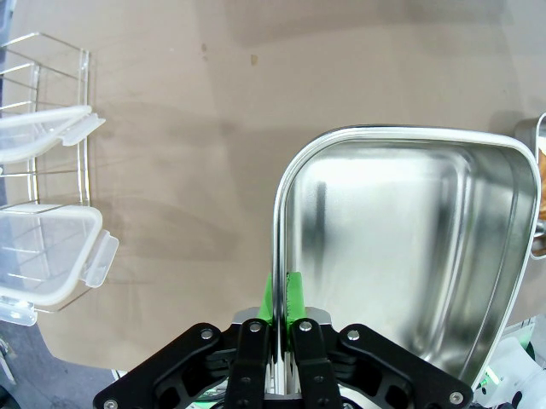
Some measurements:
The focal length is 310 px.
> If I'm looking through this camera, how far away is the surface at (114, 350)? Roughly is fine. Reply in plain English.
375 millimeters.
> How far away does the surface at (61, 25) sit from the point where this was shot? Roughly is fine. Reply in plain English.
291 millimeters from the camera.
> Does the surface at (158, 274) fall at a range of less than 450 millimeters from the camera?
Yes
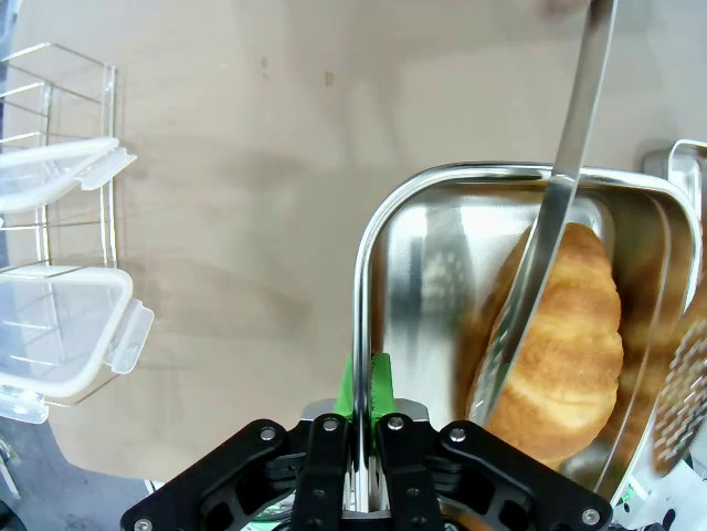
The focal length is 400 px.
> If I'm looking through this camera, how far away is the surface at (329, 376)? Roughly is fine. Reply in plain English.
364 millimeters.
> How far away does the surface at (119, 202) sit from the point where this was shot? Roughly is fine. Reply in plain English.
326 millimeters from the camera.
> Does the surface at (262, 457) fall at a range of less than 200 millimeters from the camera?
Yes
